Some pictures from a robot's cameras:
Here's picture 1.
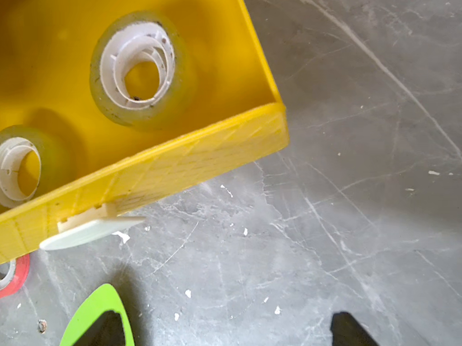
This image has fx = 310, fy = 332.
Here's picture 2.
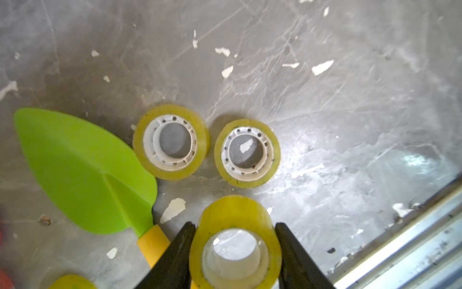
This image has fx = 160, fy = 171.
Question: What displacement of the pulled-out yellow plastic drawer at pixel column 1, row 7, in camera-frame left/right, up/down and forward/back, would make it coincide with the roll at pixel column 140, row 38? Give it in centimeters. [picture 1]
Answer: right by 10.4, down by 3.8, back by 5.2

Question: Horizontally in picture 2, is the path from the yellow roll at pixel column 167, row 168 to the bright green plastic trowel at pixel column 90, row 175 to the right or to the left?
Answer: left

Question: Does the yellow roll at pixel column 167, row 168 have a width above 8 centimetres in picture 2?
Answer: nope

